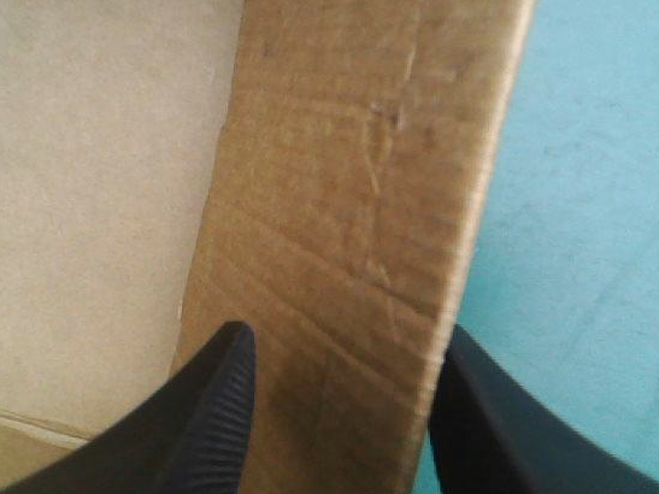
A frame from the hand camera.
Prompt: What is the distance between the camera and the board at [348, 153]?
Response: Maybe 11.7 cm.

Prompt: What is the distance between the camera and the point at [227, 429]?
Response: Maybe 10.0 cm.

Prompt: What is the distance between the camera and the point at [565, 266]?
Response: Maybe 18.9 cm.

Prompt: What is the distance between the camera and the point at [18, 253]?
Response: Maybe 20.4 cm.

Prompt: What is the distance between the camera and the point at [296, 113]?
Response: Maybe 13.9 cm.

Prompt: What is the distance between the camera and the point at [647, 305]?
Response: Maybe 18.9 cm.

